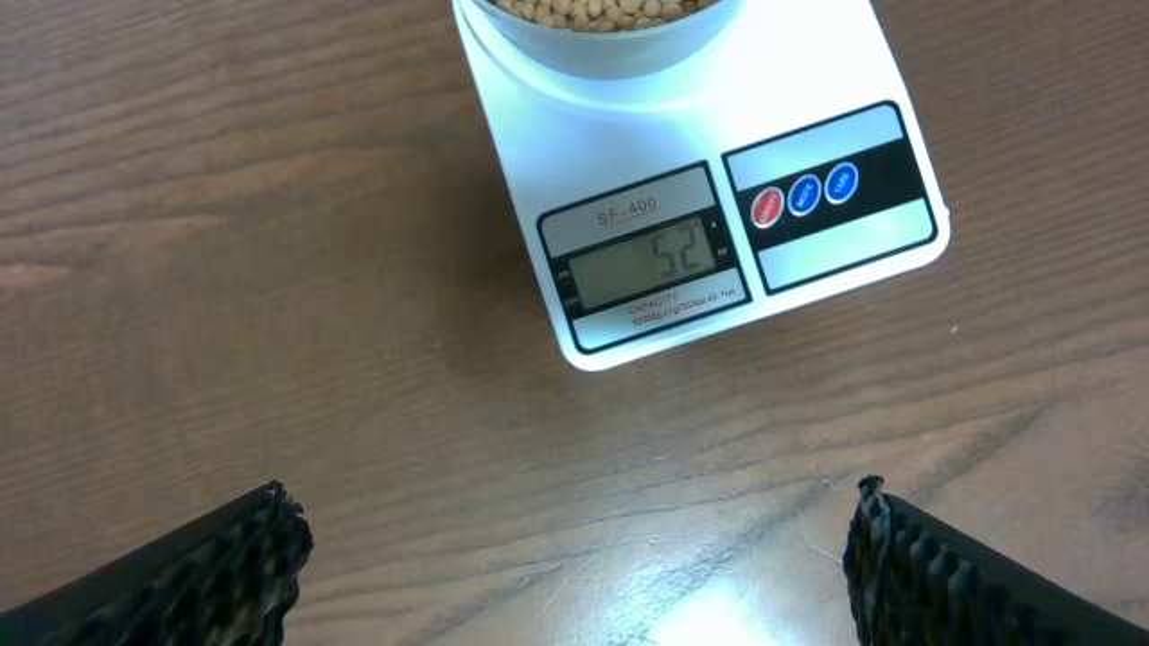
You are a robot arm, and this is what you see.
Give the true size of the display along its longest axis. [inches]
From one end to the other, the display is roughly 2.0 in.

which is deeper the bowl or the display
Depth comparison of the bowl and the display: the farther is the display.

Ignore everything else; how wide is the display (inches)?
The real width of the display is roughly 0.8 in.

